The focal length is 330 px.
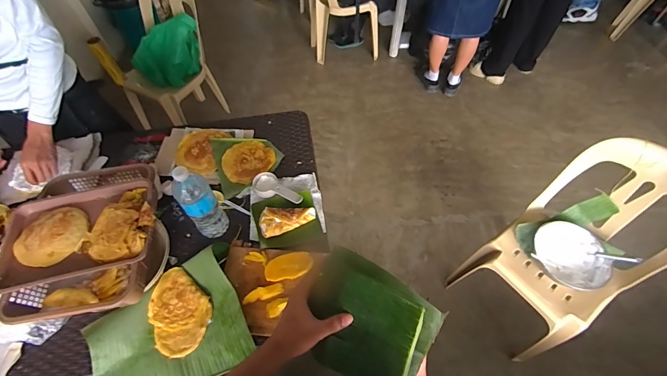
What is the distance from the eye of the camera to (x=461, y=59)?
1.96 m

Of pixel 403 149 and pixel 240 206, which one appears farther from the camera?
pixel 403 149

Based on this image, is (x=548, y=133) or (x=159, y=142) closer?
(x=159, y=142)

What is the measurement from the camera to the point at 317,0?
2099 millimetres

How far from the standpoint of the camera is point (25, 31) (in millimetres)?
817

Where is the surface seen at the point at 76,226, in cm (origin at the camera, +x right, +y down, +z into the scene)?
(-54.3, 8.1, 69.0)

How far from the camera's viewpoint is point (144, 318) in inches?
28.48

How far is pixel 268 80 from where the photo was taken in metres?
2.28

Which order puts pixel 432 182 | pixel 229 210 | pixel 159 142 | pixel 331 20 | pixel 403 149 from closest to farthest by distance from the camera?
pixel 229 210 < pixel 159 142 < pixel 432 182 < pixel 403 149 < pixel 331 20

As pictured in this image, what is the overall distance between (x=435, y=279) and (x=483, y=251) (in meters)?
0.31

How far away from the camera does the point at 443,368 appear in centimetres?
127.9

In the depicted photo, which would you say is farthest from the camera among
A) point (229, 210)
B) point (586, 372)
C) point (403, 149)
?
point (403, 149)

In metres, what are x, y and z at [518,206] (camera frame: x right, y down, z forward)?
(0.927, 0.091, 1.640)

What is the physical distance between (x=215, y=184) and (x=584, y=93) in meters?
2.29

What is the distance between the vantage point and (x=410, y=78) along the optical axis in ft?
7.36

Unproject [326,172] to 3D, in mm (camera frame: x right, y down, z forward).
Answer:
(-41, -86, 1871)

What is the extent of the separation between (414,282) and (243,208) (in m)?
0.90

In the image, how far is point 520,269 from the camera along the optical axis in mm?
1153

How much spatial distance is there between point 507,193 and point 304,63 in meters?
1.61

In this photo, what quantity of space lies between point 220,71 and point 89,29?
78.4cm

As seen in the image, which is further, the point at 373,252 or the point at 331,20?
the point at 331,20

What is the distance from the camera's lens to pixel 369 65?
234.7 cm

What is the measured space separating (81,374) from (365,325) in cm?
64.5
